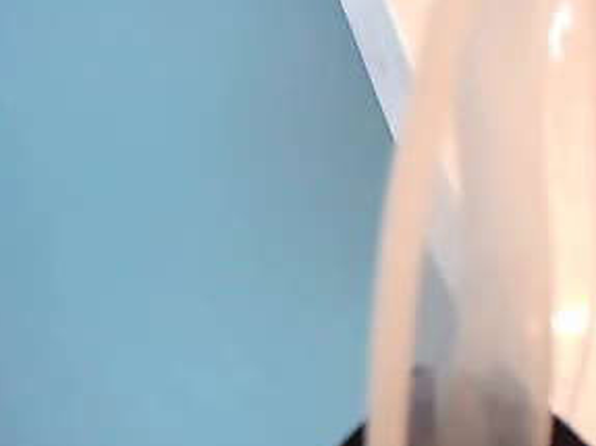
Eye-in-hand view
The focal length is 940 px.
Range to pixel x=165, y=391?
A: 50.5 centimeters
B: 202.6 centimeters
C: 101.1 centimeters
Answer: A
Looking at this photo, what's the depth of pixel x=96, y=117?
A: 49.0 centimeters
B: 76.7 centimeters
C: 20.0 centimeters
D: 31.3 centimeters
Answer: A
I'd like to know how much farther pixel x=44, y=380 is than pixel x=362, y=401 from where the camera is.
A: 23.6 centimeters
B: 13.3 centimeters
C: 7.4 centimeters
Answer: B
